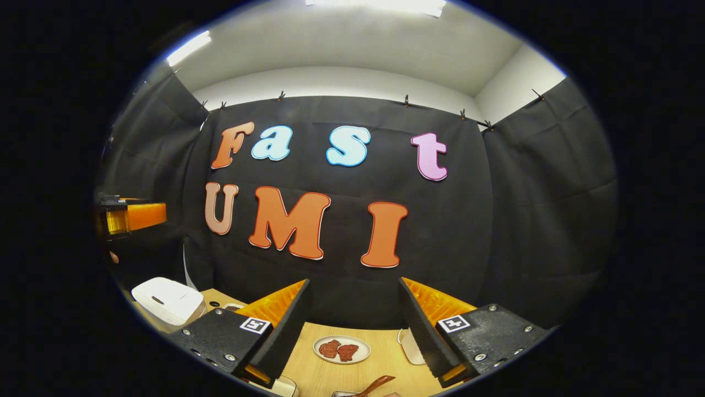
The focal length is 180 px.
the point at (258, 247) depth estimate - 67.2 cm
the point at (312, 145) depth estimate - 74.5 cm
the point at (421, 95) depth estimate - 117.3 cm
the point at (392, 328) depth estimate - 59.0 cm
